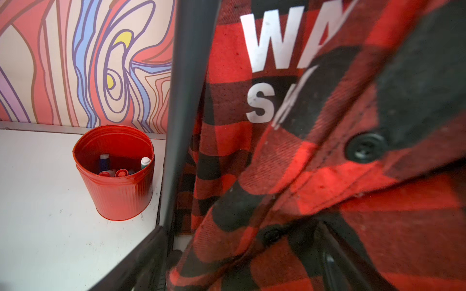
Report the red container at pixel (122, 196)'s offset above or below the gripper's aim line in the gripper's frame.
10.7 centimetres down
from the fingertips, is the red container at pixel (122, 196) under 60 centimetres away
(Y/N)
Y
